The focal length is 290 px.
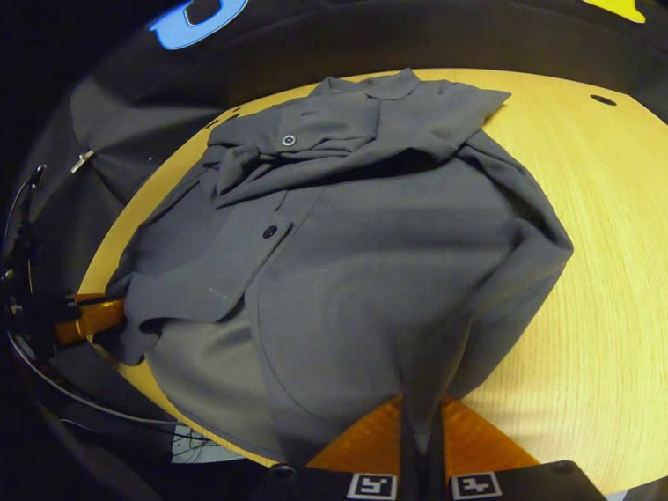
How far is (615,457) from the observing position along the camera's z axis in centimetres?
5.0

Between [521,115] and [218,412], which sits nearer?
[218,412]

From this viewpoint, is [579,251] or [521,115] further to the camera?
[521,115]

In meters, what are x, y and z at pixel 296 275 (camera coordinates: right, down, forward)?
(-0.028, 0.020, 0.205)

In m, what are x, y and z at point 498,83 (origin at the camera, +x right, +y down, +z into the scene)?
(0.267, -0.372, 0.375)

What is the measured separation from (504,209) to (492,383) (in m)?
0.14

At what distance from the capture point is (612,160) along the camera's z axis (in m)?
0.18

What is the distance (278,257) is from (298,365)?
0.10m

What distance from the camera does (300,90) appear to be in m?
0.63

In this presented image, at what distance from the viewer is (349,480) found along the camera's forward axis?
5.9cm

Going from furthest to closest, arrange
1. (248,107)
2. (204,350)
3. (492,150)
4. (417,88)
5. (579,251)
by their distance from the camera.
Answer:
(248,107)
(417,88)
(492,150)
(204,350)
(579,251)

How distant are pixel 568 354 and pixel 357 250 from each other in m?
0.16

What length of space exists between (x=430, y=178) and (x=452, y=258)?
102 millimetres

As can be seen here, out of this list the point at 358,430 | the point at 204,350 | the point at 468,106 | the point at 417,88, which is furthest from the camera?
the point at 417,88

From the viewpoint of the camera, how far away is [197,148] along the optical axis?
23.59 inches

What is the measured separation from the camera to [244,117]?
34.3 cm

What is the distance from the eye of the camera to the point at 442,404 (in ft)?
0.36

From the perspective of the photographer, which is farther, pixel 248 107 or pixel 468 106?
pixel 248 107

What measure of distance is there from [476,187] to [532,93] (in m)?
0.34

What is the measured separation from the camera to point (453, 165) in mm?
236

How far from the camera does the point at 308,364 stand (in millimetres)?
157

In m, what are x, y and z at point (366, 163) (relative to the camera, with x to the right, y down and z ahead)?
(0.025, -0.088, 0.239)

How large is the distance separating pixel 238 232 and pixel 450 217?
19.6 cm
